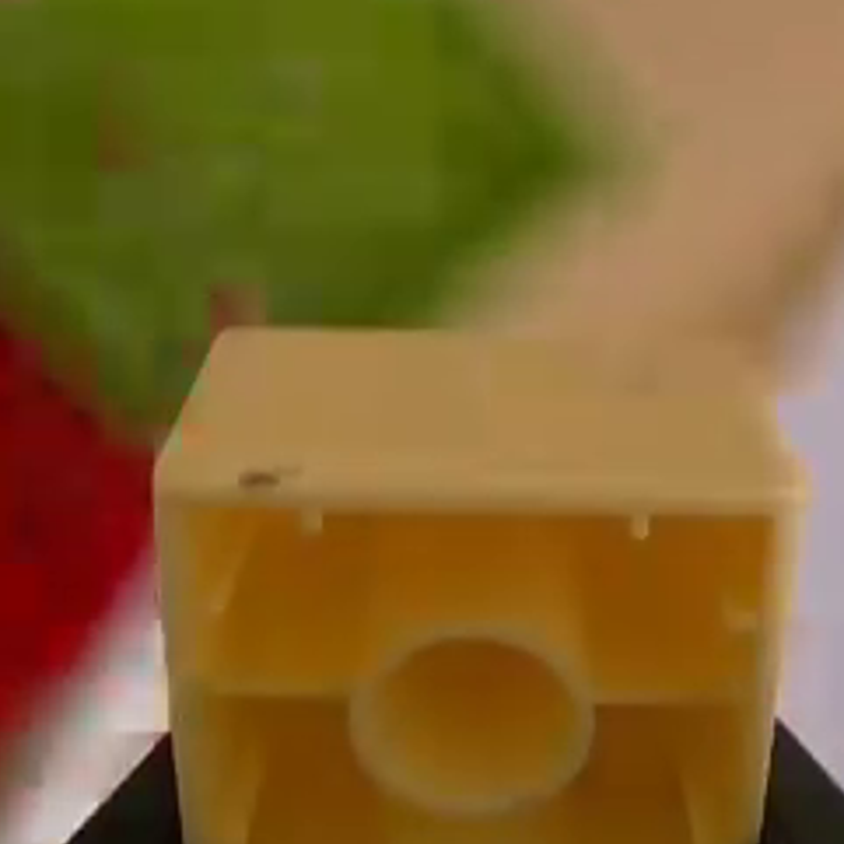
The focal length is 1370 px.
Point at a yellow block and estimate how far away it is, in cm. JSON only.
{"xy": [471, 439], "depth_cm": 7.2}
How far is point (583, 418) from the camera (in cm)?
7.4
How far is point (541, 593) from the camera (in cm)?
6.9
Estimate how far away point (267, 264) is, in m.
0.17
